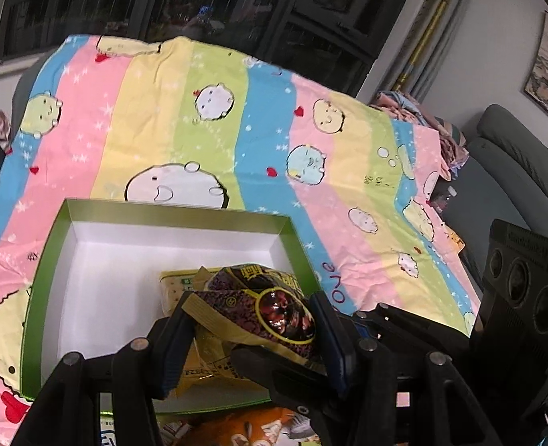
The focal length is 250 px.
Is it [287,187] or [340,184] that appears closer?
[287,187]

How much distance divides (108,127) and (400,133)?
781mm

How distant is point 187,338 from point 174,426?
0.357 feet

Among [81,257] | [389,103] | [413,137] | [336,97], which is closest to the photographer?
[81,257]

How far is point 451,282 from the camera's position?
523 mm

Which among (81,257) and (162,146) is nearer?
(81,257)

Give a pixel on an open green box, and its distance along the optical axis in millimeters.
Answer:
[56, 254], 169 millimeters

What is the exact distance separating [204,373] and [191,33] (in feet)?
3.911

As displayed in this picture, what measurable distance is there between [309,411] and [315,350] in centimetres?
2.6

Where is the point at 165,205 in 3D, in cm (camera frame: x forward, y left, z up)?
(24.0, 11.4, 1.9)

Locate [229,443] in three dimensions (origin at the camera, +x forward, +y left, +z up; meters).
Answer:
(0.122, 0.029, -0.158)

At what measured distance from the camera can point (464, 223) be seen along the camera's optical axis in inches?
27.58

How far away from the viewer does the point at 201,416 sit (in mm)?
137

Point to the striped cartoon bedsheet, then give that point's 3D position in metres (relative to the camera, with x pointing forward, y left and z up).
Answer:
(184, 141), at (0.407, 0.159, 0.149)

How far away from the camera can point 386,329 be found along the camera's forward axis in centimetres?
12.2

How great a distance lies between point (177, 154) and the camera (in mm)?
406

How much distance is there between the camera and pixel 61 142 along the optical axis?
277 millimetres

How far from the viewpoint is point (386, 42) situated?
106.6 centimetres

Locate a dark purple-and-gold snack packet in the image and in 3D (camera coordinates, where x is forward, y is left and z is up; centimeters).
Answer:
(277, 314), at (8.8, -0.1, -3.4)

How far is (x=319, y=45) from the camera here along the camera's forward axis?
3.499ft
